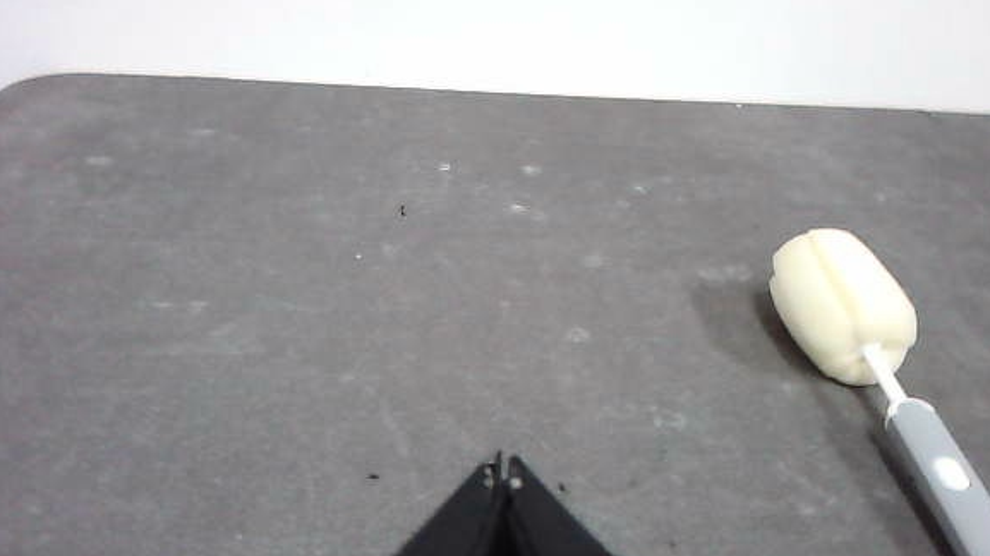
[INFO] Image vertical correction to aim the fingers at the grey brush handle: down
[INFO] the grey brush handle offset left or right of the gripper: 6.4 inches right
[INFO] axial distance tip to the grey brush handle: 4.1 inches
